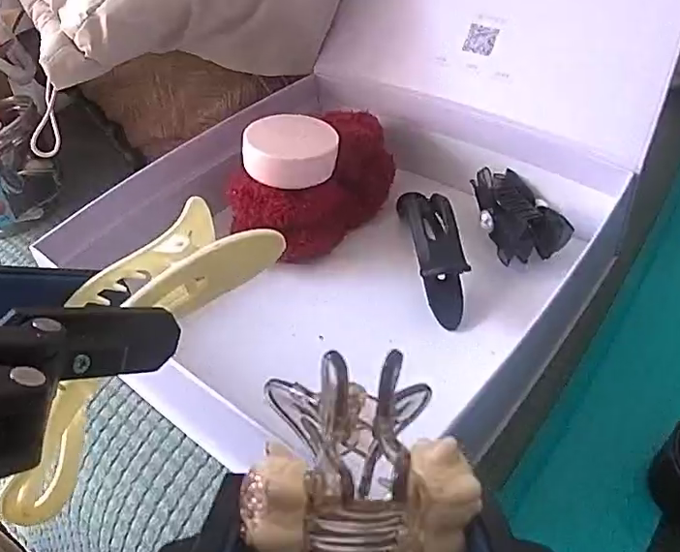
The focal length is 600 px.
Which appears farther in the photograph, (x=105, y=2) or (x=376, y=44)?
(x=376, y=44)

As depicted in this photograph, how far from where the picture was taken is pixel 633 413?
0.239 metres

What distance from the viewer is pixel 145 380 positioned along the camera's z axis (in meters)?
0.254

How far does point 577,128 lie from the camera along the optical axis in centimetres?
29.9

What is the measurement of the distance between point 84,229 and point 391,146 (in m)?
0.200

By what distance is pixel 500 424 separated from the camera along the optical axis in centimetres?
23.9

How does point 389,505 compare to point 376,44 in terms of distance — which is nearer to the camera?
point 389,505

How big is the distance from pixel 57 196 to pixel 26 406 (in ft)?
1.212

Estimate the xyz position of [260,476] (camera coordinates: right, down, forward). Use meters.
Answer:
(-0.014, 0.035, 0.101)

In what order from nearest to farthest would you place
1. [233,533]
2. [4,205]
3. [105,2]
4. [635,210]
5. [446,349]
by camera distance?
[233,533], [446,349], [105,2], [635,210], [4,205]

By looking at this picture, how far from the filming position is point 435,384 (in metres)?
0.263

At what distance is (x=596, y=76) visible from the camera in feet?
0.961

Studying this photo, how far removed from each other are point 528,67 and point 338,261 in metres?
0.156

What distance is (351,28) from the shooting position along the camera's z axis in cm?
38.0

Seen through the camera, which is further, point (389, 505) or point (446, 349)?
point (446, 349)

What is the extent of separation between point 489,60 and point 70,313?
28.0cm

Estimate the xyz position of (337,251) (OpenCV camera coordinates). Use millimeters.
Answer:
(-1, -14, 335)

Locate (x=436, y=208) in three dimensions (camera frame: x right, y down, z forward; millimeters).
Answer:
(50, -35, 305)

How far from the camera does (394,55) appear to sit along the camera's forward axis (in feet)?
1.185

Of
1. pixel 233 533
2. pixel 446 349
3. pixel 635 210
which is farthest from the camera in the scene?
pixel 635 210

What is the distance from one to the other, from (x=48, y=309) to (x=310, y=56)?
305 millimetres

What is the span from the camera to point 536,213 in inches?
12.21

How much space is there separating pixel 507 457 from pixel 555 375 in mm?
51
